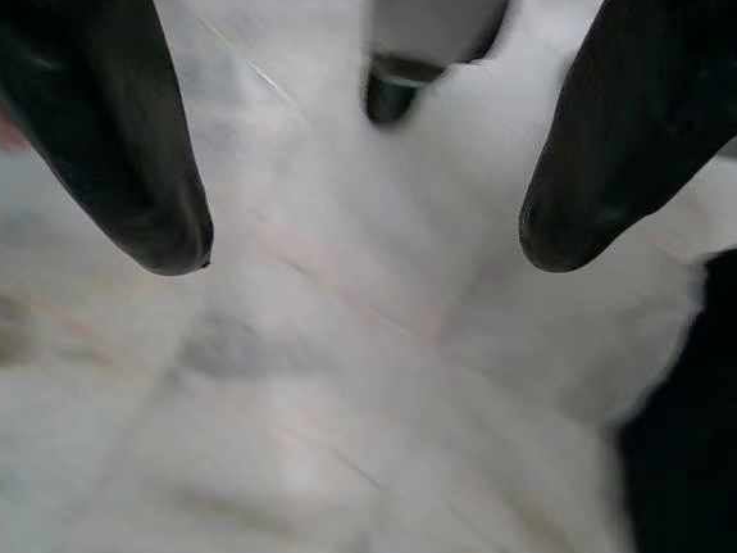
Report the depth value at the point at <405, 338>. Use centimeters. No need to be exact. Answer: 63cm
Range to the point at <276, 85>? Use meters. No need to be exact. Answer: 0.59m
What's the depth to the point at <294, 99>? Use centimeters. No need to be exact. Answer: 59cm
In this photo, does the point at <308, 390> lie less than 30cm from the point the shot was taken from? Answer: no
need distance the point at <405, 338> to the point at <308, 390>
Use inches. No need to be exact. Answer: 5in
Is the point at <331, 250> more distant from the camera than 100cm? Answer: no
